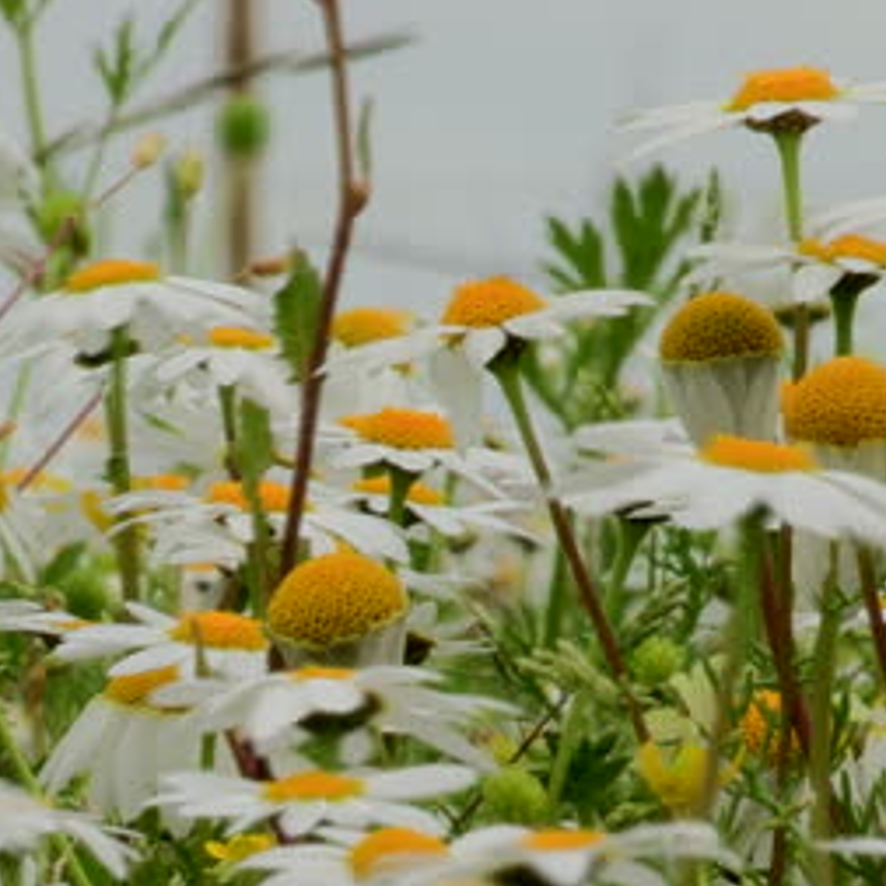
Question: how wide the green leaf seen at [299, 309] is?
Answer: About 5 mm.

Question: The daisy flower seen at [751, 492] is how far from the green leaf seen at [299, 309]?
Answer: Straight line: 72 mm.

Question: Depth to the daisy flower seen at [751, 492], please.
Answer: Close to 360 mm.

